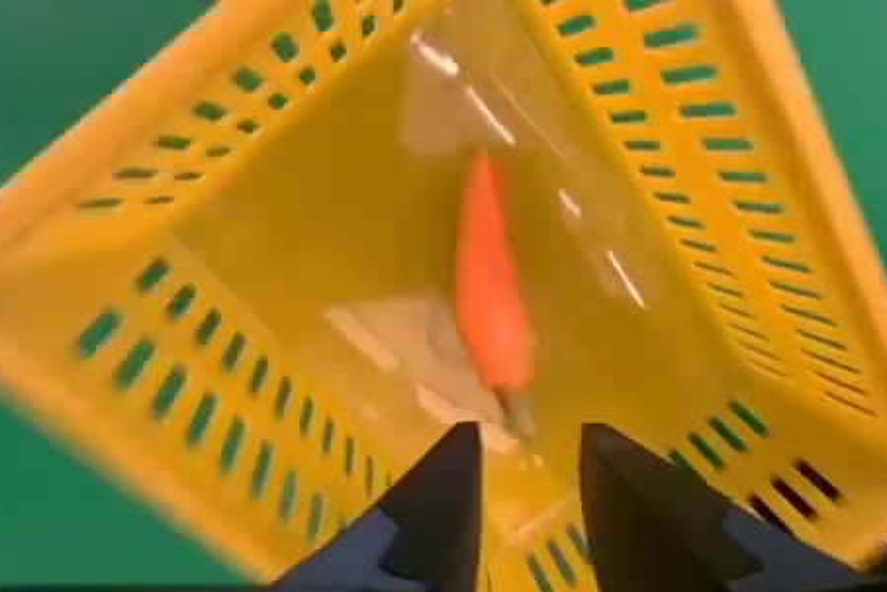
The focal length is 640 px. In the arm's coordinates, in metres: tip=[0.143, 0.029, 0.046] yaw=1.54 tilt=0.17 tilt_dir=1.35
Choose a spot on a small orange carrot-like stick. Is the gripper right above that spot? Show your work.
Small orange carrot-like stick: at (494, 326)
Where the gripper would land: (498, 361)
Offset right in the picture: about 0.000 m
Offset up in the picture: about 0.008 m
Picture right, in the arm's axes = (cos(yaw), sin(yaw)) = (cos(1.54), sin(1.54)) = (0.031, 1.000)
Picture up, in the arm's axes = (-sin(yaw), cos(yaw)) = (-1.000, 0.031)
Move = offset right * picture right + offset up * picture up = 0.000 * (0.031, 1.000) + 0.008 * (-1.000, 0.031) = (-0.008, 0.000) m
Goal = tip + move = (0.143, 0.029) + (-0.008, 0.000) = (0.135, 0.029) m
Length of the move = sqrt((-0.008)^2 + 0.000^2) = 0.008 m
Lined up (within 0.02 m)? 0.008 < 0.02, so yes
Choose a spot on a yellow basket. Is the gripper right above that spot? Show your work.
Yellow basket: at (185, 291)
Where the gripper would land: (498, 361)
Offset right in the picture: about -0.067 m
Offset up in the picture: about 0.019 m
Picture right, in the arm's axes = (cos(yaw), sin(yaw)) = (cos(1.54), sin(1.54)) = (0.031, 1.000)
Picture up, in the arm's axes = (-sin(yaw), cos(yaw)) = (-1.000, 0.031)
Move = offset right * picture right + offset up * picture up = -0.067 * (0.031, 1.000) + 0.019 * (-1.000, 0.031) = (-0.021, -0.066) m
Goal = tip + move = (0.143, 0.029) + (-0.021, -0.066) = (0.122, -0.037) m
Length of the move = sqrt((-0.021)^2 + (-0.066)^2) = 0.069 m
Lined up (within 0.02 m)? 0.069 >= 0.02, so no
